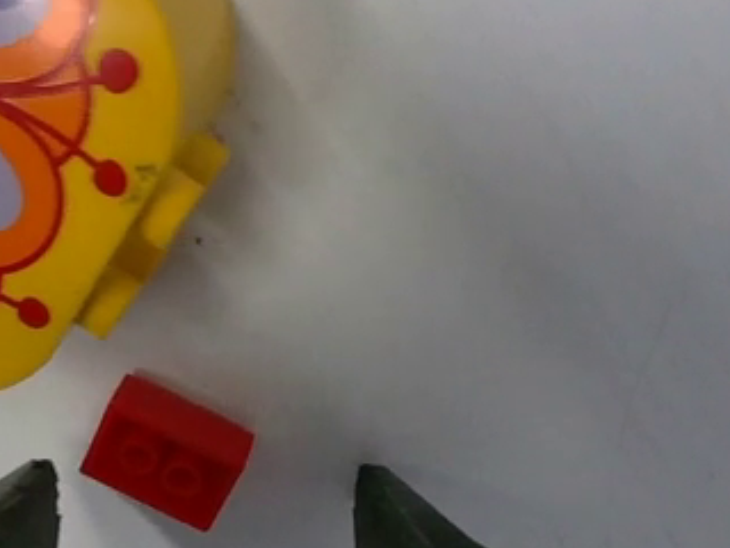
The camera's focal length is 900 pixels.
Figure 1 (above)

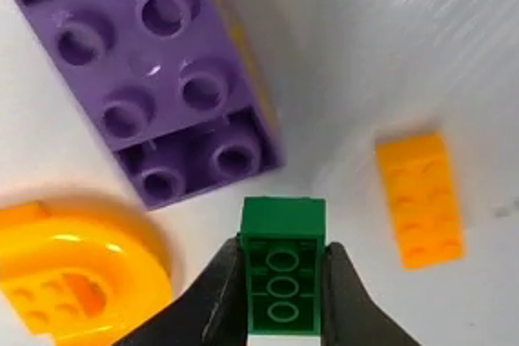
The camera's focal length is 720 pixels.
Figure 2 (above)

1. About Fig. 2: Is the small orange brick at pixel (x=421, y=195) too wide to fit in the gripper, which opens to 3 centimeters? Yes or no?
No.
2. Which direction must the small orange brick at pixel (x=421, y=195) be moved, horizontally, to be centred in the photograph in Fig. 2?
Left.
